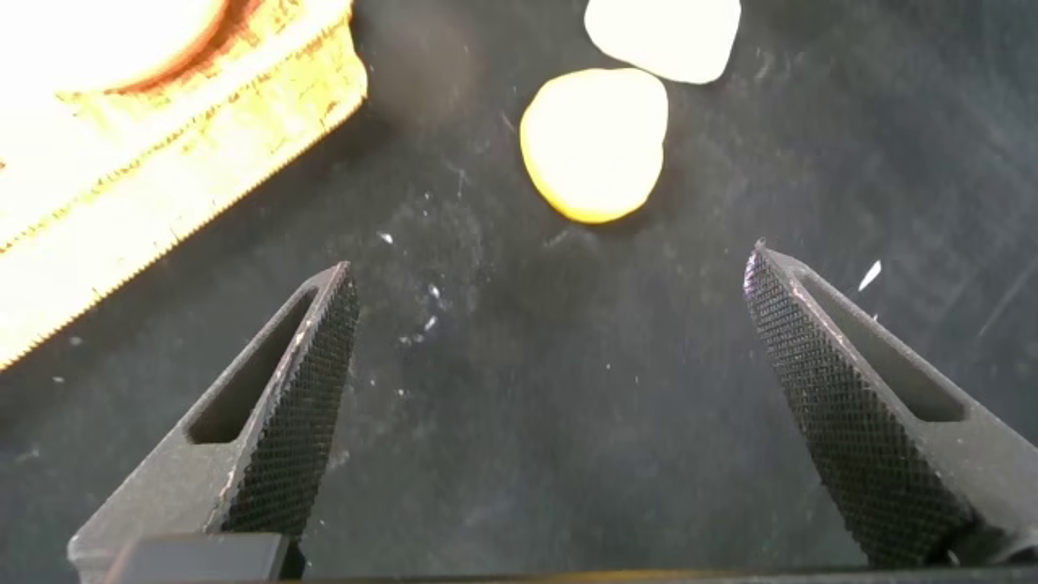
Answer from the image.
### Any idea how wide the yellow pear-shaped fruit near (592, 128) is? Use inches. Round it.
3 in

